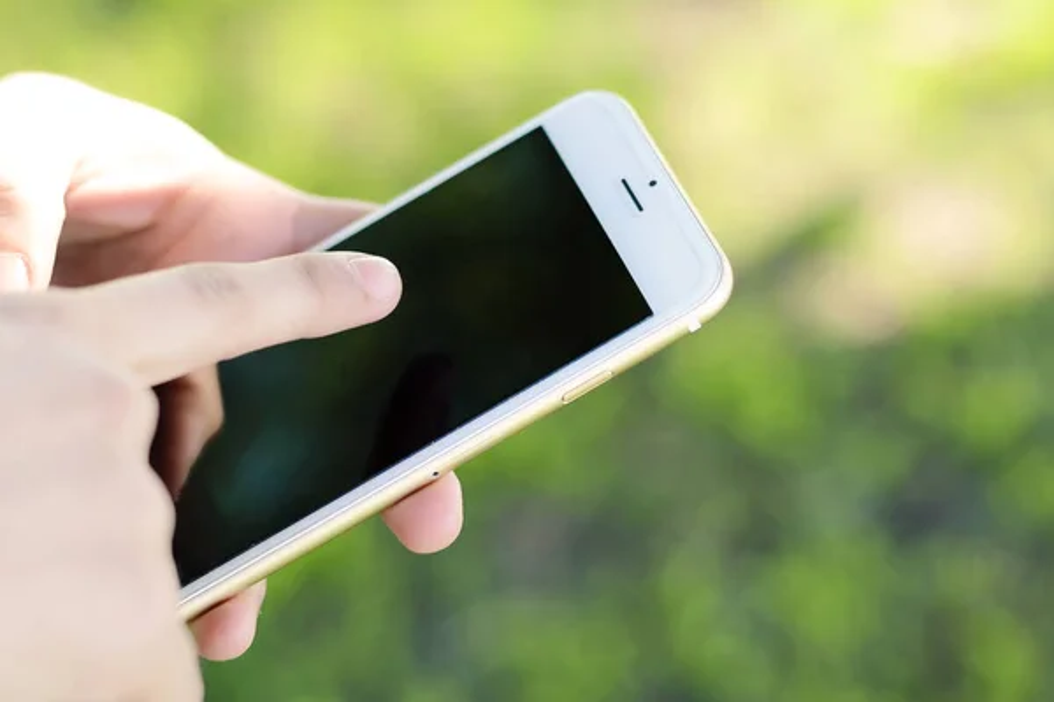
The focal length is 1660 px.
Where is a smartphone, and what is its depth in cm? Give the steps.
Location: (454, 341)
Edges: (180, 557), (664, 167)
Size in the image = √((664 − 180)² + (557 − 167)²) = 622 px
Real size ≈ 11.6 cm
Depth = focal length × real size / size in the image = 1660 × 11.6 / 622 = 31.0 cm
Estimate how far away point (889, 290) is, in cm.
40.1
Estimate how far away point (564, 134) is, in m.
0.325
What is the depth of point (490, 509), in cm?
39.1
